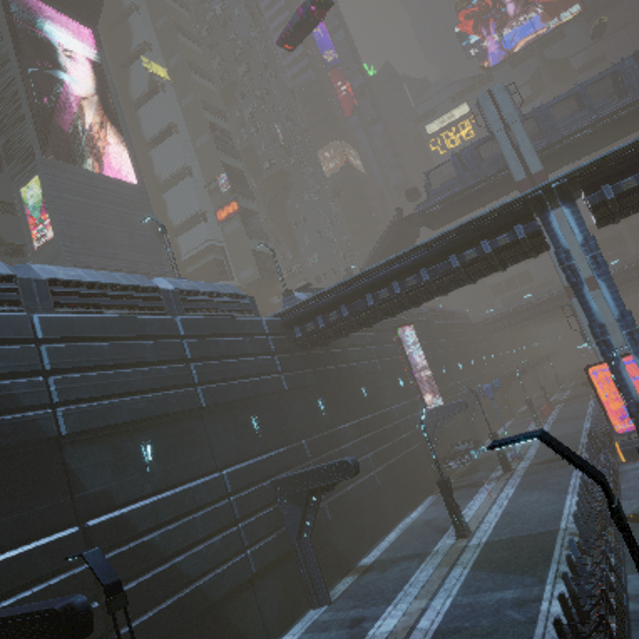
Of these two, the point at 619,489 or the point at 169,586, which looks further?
the point at 619,489

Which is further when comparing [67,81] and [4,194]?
[67,81]

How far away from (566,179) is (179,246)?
4917 cm

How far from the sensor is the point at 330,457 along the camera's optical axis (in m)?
25.6

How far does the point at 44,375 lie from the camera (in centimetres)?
1432

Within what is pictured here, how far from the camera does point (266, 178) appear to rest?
78.1m

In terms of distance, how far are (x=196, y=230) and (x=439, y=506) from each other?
42.9 m

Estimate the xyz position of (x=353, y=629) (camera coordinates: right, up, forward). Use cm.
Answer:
(102, -986, 1713)

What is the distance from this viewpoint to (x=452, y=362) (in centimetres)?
5242

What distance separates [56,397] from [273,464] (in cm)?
985

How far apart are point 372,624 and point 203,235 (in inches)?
1993

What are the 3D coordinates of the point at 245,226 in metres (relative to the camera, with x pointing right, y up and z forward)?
(-9.14, 11.17, 63.70)

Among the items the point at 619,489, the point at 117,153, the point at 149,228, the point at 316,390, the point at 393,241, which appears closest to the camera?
the point at 619,489

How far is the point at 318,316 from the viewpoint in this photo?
84.1 feet

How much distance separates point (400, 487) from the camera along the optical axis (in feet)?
103

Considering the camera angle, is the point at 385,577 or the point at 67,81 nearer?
the point at 385,577

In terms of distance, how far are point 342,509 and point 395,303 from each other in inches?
383

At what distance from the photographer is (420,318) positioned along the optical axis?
50182mm

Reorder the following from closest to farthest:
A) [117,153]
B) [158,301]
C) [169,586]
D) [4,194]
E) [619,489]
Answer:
[169,586] → [158,301] → [619,489] → [4,194] → [117,153]

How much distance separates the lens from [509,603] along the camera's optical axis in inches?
620

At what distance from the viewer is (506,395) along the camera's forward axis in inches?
2491

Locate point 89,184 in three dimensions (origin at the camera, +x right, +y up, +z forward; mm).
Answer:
(-15556, 9091, 34764)

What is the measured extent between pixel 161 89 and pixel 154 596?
211ft
